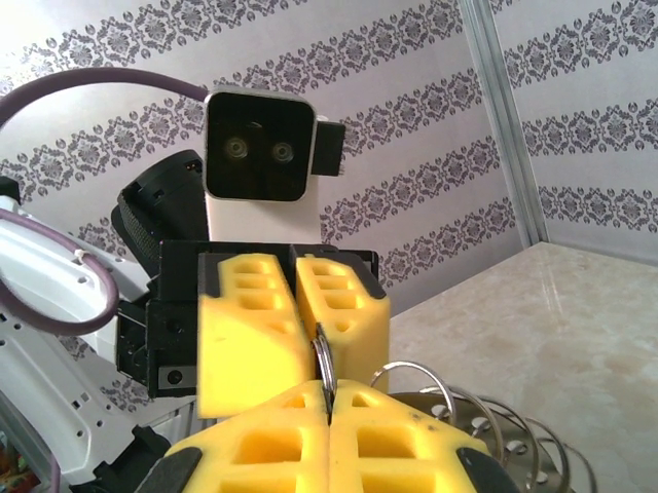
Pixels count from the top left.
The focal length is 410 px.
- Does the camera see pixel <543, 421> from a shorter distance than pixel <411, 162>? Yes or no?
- Yes
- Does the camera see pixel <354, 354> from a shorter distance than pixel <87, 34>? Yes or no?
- Yes
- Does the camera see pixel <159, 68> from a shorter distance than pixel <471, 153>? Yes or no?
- Yes
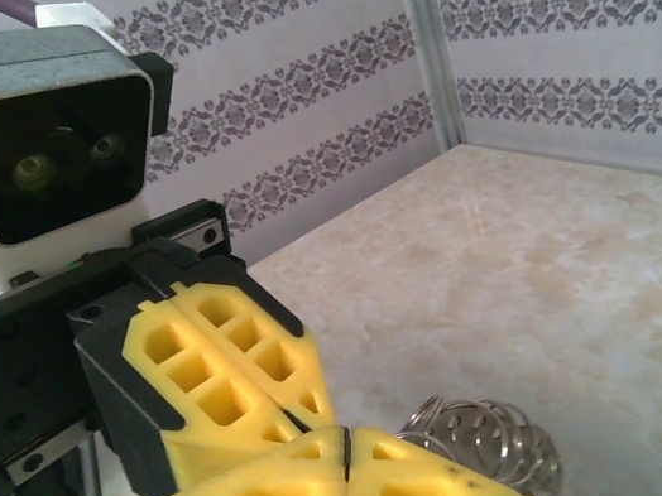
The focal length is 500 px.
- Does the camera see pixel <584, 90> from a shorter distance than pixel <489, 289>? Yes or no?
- No
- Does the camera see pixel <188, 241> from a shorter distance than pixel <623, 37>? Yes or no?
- Yes
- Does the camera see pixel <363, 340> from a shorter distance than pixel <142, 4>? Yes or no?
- Yes
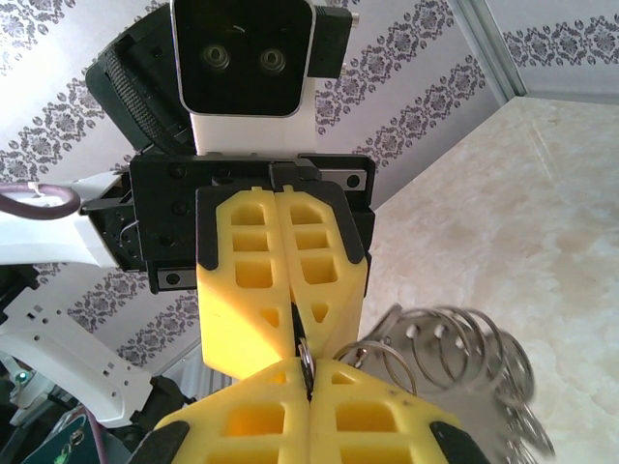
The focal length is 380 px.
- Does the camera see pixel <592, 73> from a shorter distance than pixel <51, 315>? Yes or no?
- No
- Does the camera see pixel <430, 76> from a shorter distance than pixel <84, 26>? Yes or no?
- No
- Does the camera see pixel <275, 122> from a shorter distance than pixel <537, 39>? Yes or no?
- Yes
